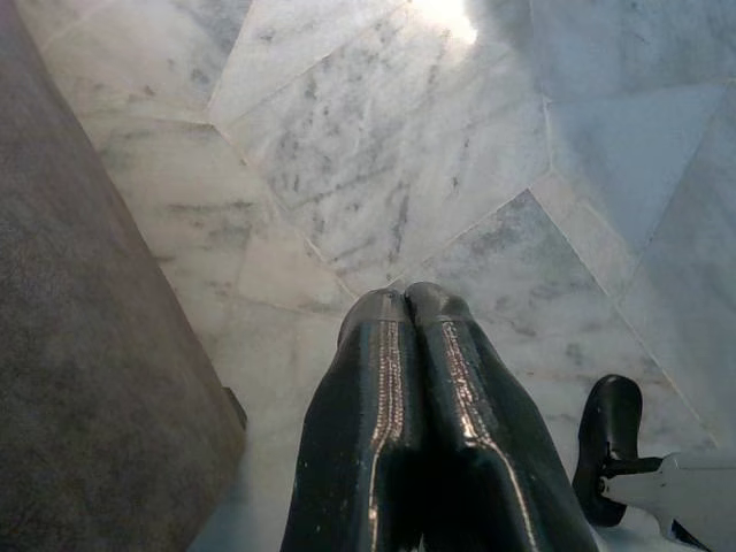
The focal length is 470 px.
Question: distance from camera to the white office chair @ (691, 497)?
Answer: I'd estimate 45.4 cm.

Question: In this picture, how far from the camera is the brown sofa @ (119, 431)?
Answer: Looks like 24.7 cm.

